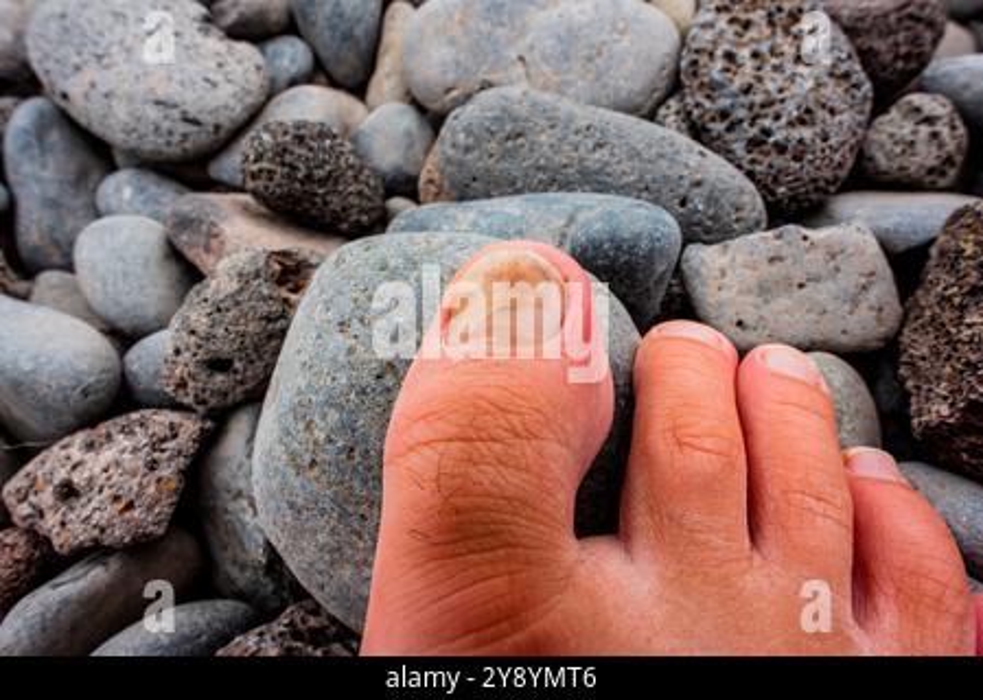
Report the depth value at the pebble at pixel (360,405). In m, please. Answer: 0.125 m.
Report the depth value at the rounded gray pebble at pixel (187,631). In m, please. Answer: 0.148 m.
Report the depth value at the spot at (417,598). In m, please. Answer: 0.107 m.
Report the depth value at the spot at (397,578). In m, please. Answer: 0.109 m.
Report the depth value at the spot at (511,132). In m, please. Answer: 0.163 m.
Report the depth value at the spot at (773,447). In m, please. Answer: 0.122 m.
